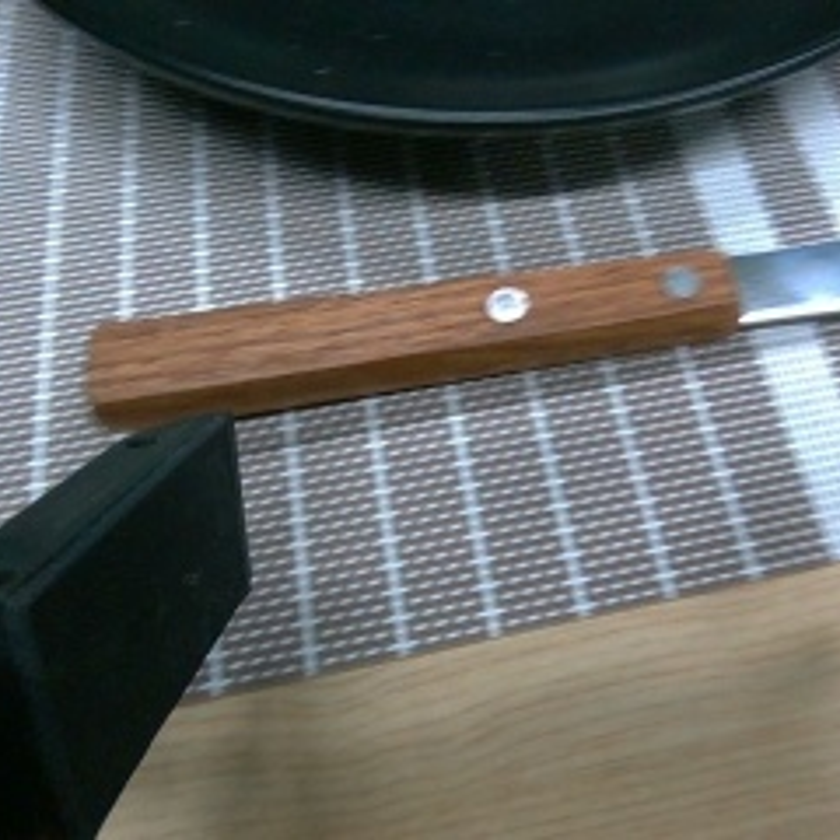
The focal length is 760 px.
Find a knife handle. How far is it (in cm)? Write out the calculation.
Pixel: (267, 358)
Edges: (87, 381), (736, 297)
Size in the image = √((736 - 87)² + (381 - 297)²) = 654 px
True size ≈ 9.6 cm
Distance from the camera = focal length · true size / size in the image = 760 · 9.6 / 654 = 11.2 cm
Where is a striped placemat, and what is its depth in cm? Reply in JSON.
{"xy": [68, 197], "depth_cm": 13.7}
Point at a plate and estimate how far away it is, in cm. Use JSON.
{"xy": [432, 64], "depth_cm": 12.9}
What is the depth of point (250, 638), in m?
0.105
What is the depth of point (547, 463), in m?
0.117
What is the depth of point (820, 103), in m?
0.149
